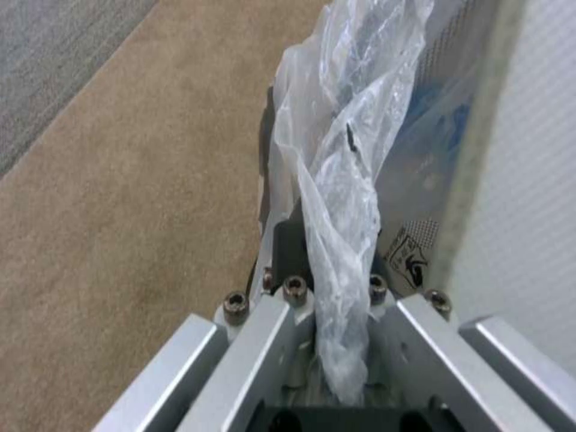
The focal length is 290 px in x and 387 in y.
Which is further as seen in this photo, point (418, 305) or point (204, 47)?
point (204, 47)

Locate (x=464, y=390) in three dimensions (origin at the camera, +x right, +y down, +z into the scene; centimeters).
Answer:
(3.9, 2.9, 6.4)

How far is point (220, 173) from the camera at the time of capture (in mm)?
486

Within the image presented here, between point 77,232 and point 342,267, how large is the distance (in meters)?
0.46

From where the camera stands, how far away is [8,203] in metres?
0.43

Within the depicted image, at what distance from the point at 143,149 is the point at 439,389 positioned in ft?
1.72

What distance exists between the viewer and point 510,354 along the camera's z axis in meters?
0.07

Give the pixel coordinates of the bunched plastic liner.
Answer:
[336,198]

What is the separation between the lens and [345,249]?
102 mm

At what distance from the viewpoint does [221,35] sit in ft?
2.13

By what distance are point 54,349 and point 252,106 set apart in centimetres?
41.2

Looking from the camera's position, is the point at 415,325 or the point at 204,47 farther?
the point at 204,47

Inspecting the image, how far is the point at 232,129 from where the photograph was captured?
0.53m

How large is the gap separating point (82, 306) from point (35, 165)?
0.732 feet

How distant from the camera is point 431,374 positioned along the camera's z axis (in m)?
0.07

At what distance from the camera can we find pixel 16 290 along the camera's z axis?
14.91 inches

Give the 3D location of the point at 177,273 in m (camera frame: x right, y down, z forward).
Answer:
(-0.156, 0.058, 0.406)

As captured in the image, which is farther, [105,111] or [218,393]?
[105,111]
